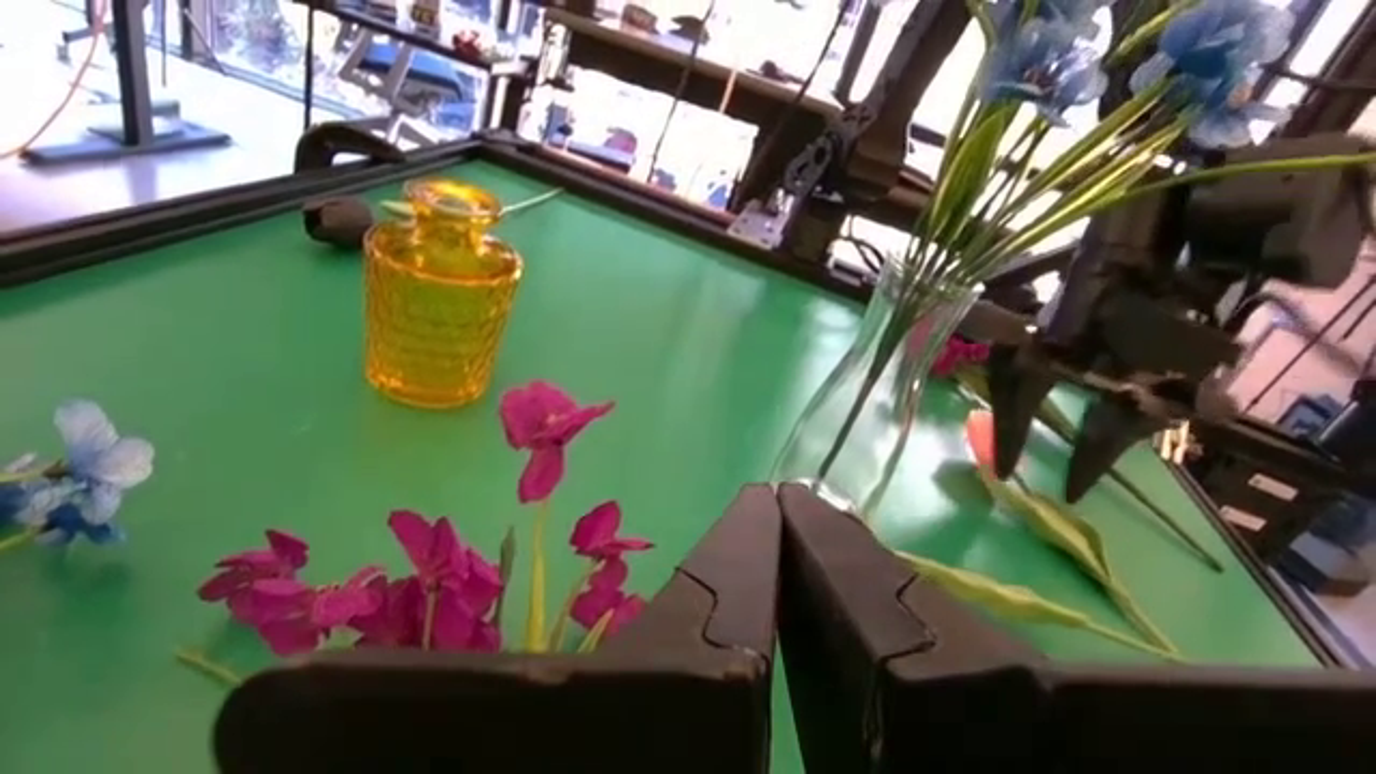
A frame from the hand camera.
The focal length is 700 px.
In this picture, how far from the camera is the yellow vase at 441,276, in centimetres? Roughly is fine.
32 centimetres
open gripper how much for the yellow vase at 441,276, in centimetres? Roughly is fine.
7 centimetres
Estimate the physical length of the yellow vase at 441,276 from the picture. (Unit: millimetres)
111 millimetres
